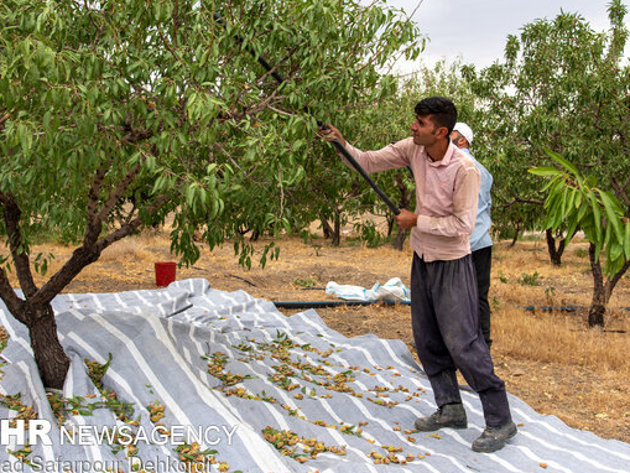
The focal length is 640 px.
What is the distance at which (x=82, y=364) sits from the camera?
4.07 meters

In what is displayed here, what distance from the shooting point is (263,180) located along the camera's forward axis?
3616 millimetres

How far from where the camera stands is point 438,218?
12.3 ft

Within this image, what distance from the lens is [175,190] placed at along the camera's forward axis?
361 cm

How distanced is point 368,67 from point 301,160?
0.65 meters

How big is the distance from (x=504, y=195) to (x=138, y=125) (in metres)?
5.34

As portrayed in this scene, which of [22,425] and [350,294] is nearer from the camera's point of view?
[22,425]

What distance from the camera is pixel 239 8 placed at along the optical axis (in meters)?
3.51

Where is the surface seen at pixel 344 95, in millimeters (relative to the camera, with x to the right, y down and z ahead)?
(177, -838, 3809)

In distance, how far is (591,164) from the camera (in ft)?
23.2

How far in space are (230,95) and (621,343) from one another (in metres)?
4.93

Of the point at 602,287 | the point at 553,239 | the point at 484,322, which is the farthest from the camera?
the point at 553,239

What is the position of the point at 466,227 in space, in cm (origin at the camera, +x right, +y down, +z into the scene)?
(87, -5, 370)

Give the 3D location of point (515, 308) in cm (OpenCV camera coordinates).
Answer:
(251, 91, 802)

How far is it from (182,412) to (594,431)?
9.30 feet

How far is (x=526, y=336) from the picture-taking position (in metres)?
6.53

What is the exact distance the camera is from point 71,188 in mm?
3651

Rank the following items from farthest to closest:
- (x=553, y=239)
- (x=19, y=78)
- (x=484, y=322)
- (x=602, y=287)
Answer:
(x=553, y=239)
(x=602, y=287)
(x=484, y=322)
(x=19, y=78)

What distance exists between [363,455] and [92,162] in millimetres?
2187

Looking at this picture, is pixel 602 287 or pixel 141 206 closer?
pixel 141 206

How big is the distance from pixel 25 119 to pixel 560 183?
7.59 feet

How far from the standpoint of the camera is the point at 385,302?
27.5 feet

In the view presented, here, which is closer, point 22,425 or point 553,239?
point 22,425
